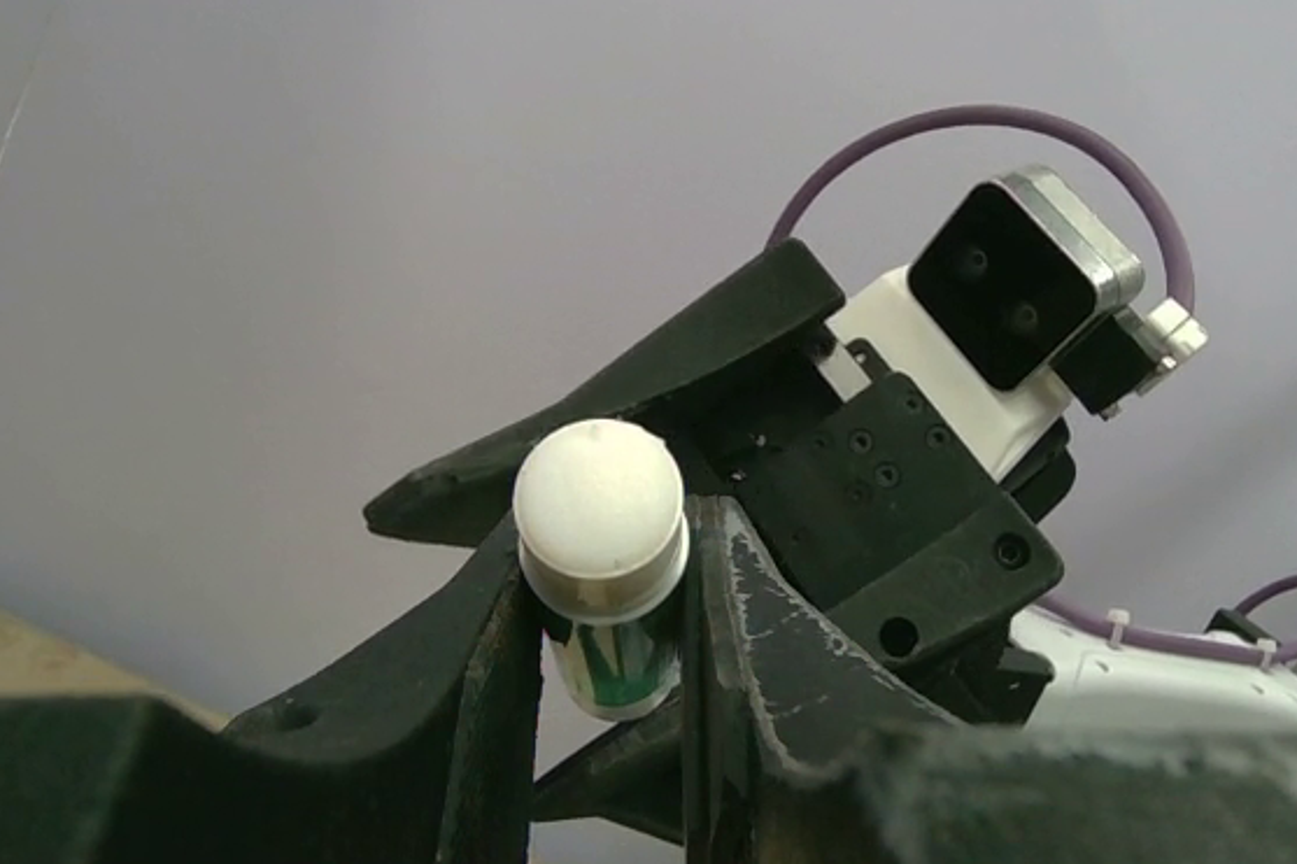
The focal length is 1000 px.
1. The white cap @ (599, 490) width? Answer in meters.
0.018 meters
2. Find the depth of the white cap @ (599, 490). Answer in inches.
4.1 inches
